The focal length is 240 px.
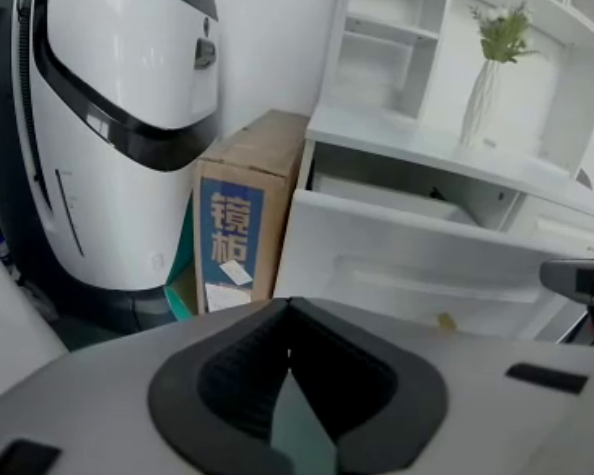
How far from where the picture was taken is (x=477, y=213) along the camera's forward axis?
1.481 feet

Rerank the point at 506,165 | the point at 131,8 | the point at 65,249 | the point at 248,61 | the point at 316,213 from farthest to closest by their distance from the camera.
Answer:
1. the point at 248,61
2. the point at 65,249
3. the point at 506,165
4. the point at 131,8
5. the point at 316,213

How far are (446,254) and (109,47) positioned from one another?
0.596 metres

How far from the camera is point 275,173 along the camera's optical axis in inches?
14.12

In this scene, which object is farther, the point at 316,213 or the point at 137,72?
the point at 137,72

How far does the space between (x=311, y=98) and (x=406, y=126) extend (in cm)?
44.4

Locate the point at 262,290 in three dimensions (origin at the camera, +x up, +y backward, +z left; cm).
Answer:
(-10.9, -50.5, 6.9)

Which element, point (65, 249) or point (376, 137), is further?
point (65, 249)

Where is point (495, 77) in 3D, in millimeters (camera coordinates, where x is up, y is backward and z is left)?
(325, -382, -446)

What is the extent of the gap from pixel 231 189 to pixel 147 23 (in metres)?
0.362

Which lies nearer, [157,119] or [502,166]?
[502,166]

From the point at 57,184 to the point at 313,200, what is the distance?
1.921 feet

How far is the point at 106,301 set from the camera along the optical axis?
0.629 metres

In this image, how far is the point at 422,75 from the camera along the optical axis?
56.0 centimetres

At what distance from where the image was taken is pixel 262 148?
43.3 cm

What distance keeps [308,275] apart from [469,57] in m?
0.994

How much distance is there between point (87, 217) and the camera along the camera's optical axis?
1.506 feet

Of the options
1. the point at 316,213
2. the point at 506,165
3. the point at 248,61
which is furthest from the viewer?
the point at 248,61

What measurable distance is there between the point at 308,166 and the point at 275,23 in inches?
27.42

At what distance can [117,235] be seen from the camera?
503 millimetres

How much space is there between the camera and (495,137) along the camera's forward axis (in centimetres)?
78.7

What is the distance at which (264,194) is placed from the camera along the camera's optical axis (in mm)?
372

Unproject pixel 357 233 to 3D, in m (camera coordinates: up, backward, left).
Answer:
(0.003, -0.208, -0.051)
